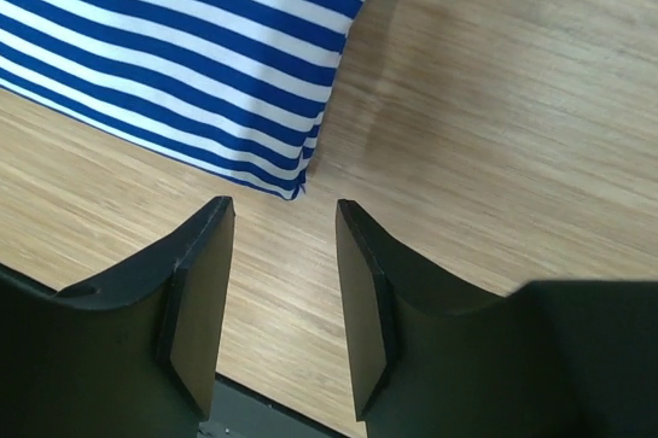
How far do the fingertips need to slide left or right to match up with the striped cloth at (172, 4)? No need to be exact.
Left 1 in
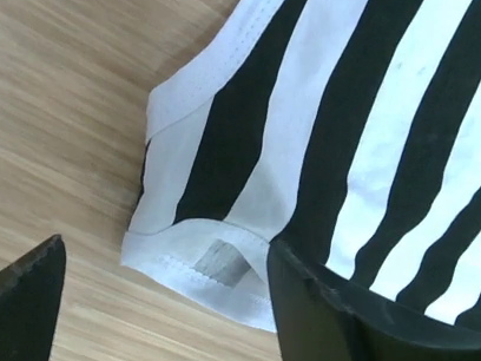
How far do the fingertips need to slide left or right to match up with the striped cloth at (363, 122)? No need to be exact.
Right 3 in
